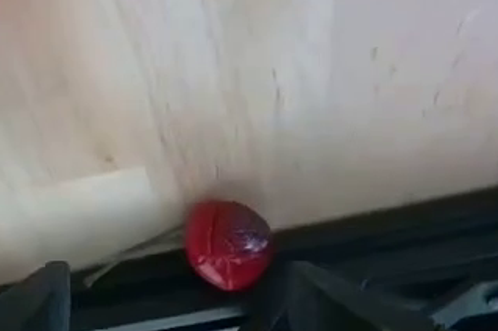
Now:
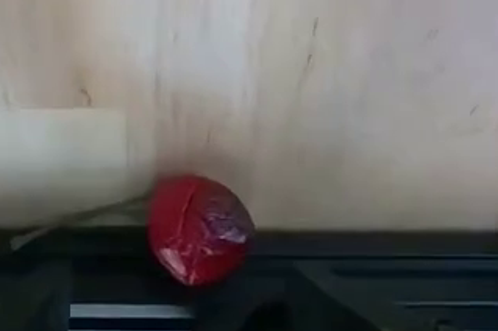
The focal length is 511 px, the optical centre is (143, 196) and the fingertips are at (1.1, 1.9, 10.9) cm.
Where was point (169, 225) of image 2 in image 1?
[200, 246]
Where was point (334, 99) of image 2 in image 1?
[310, 116]
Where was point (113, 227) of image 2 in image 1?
[160, 253]
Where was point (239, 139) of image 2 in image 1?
[242, 164]
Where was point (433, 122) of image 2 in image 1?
[404, 113]
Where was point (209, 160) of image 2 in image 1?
[223, 185]
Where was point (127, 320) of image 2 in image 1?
[187, 327]
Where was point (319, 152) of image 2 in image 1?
[312, 158]
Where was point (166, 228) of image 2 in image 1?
[198, 249]
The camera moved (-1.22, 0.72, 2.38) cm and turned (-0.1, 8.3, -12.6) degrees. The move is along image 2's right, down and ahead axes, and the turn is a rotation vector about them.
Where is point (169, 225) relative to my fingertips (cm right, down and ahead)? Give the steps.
In image 1: (200, 246)
Lens distortion: small
With the camera's turn undone = (200, 246) rotated by (0.1, -8.3, 12.6) degrees = (114, 248)
Disparity in x = 114 − 169 = -55 px
Pixels from centre = 114 − 143 = -29 px
Depth = (focal length × move right − pixels from centre × move ahead) ÷ disparity = (511 × (-1.22) − (-29) × 2.38) ÷ (-55) = (-623.42 − (-69.02)) ÷ (-55) = -554.4 ÷ (-55) = 10.1 cm
Right of the camera = (x − centre x) × depth ÷ focal length = (169 − 143) × 10.1 ÷ 511 = 0.5 cm
Down from the camera = (y − centre y) × depth ÷ focal length = (225 − 196) × 10.1 ÷ 511 = 0.6 cm
From the fingertips = (right, down, depth) − fingertips = (0.5, 0.6, 10.1) − (1.1, 1.9, 10.9) = (-0.6, -1.3, -0.8) cm
If I closed now, would that point be between the fingertips? maybe
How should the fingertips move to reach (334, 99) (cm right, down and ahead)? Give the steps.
In image 1: (310, 116)
Lens distortion: small
With the camera's turn undone = (310, 116) rotated by (0.1, -8.3, 12.6) degrees = (245, 147)
Disparity in x = 245 − 334 = -89 px
Pixels from centre = 245 − 143 = 102 px
Depth = (focal length × move right − pixels from centre × move ahead) ÷ disparity = (511 × (-1.22) − 102 × 2.38) ÷ (-89) = (-623.42 − 242.76) ÷ (-89) = -866.18 ÷ (-89) = 9.7 cm
Right of the camera = (x − centre x) × depth ÷ focal length = (334 − 143) × 9.7 ÷ 511 = 3.6 cm
Down from the camera = (y − centre y) × depth ÷ focal length = (99 − 196) × 9.7 ÷ 511 = -1.8 cm
From the fingertips = (right, down, depth) − fingertips = (3.6, -1.8, 9.7) − (1.1, 1.9, 10.9) = (2.5, -3.7, -1.2) cm
If I closed now, would that point be between the fingertips? no
